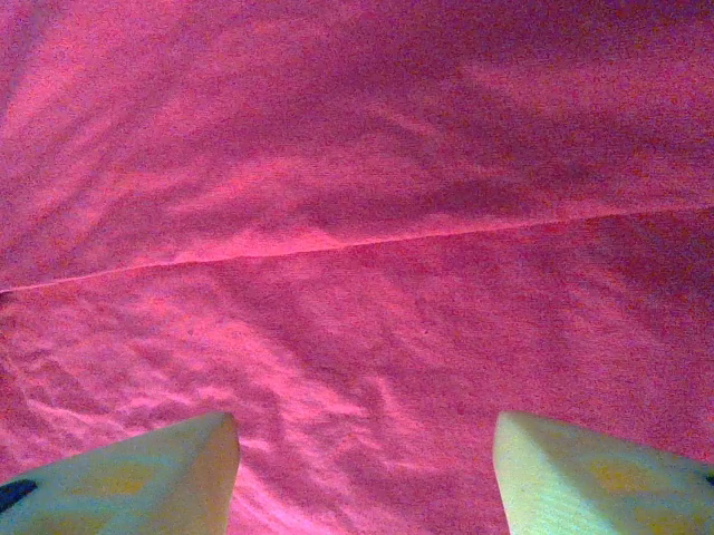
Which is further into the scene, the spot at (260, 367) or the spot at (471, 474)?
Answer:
spot at (260, 367)
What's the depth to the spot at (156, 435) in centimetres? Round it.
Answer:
8
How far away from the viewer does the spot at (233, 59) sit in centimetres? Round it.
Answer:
15
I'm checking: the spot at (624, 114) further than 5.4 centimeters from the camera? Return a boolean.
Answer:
True
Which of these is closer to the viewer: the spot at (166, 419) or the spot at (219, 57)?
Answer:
spot at (219, 57)
